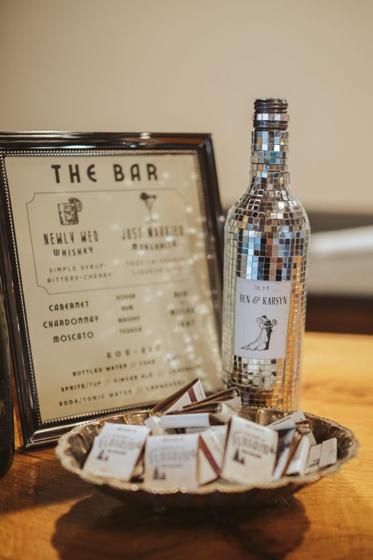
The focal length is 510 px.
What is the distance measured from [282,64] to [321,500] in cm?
98

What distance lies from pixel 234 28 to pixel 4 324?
2.88 ft

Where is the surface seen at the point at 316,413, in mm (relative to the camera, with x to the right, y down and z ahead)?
(197, 202, 773)

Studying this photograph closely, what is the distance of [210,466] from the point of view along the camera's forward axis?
1.56 ft

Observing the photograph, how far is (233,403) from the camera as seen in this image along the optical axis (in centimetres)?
57

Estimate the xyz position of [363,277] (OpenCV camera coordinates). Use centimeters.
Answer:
(50, -1, 146)

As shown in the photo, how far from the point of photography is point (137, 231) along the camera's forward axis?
76cm

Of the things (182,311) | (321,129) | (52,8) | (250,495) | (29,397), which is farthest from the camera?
(321,129)

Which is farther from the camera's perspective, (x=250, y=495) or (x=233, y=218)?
(x=233, y=218)

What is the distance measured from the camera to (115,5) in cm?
110

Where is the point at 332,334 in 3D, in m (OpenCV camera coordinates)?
(0.35, 0.13, 1.21)

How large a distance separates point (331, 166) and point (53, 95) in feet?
2.31

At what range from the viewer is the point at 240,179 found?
4.20 feet

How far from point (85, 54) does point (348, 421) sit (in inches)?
35.9

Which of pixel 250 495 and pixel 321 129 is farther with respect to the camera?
pixel 321 129

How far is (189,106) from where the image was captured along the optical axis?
1177 mm

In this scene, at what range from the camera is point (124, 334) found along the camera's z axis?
0.74 m

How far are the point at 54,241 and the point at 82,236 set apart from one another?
0.04m

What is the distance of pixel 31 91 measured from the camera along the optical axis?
3.70ft

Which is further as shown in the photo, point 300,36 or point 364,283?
point 364,283

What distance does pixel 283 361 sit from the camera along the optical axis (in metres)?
0.68

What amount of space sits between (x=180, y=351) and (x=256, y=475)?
12.8 inches

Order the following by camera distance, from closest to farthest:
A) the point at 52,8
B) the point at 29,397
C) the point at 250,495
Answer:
1. the point at 250,495
2. the point at 29,397
3. the point at 52,8
